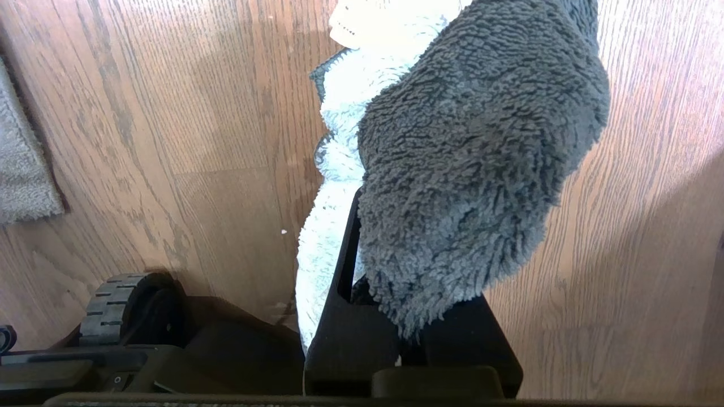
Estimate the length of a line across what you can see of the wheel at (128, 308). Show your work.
Physical span ≈ 12.7 cm
Edges: (86, 308), (182, 308)
Span in the image = 182 − 86 = 96 px
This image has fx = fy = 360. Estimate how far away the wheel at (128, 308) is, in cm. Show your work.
Depth = focal length × physical span / span in the image = 360 × 12.7 / 96 = 47.6 cm
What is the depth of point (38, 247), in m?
0.518
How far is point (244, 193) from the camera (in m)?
0.486
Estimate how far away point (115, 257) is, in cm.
52.5
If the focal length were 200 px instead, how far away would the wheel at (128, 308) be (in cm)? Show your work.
Depth = focal length × physical span / span in the image = 200 × 12.7 / 96 = 26.5 cm
